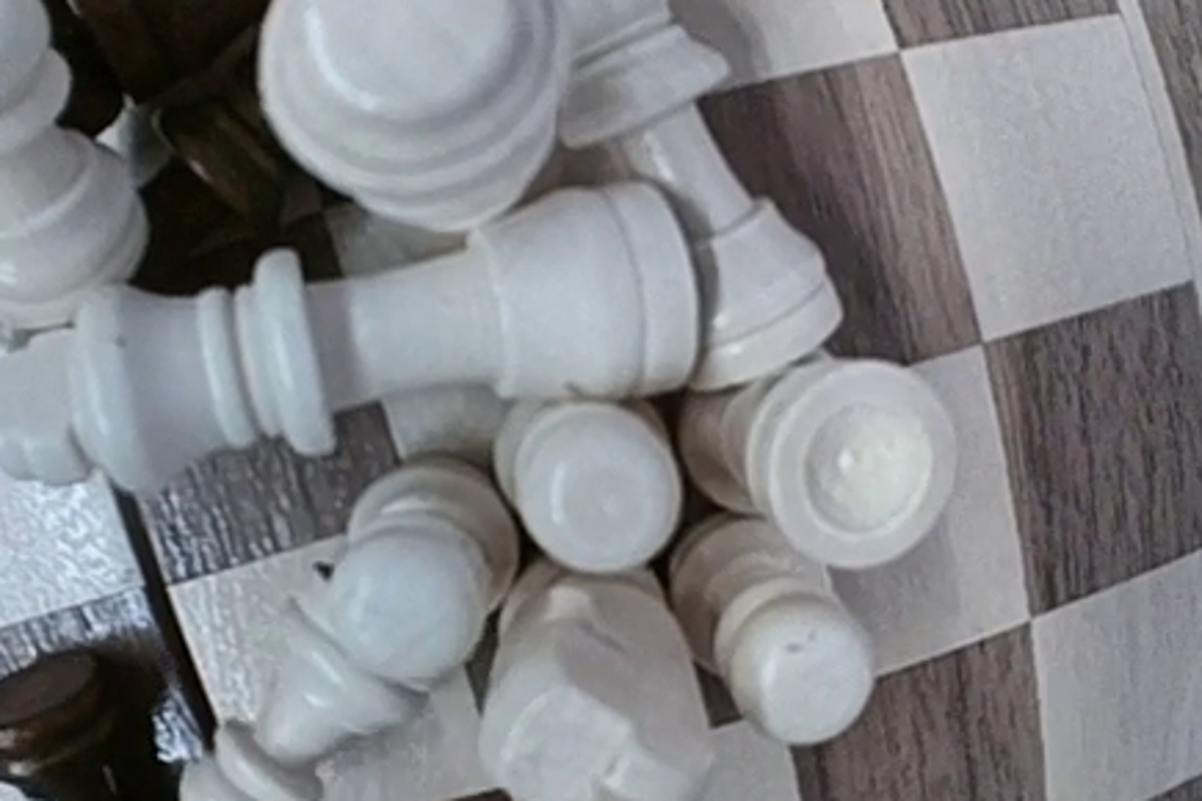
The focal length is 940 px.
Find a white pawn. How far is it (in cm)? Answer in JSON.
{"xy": [415, 586], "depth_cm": 6.5}
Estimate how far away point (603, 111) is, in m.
0.067
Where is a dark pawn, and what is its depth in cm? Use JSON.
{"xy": [40, 725], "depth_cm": 8.4}
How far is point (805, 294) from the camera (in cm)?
7.0
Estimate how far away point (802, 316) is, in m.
0.070
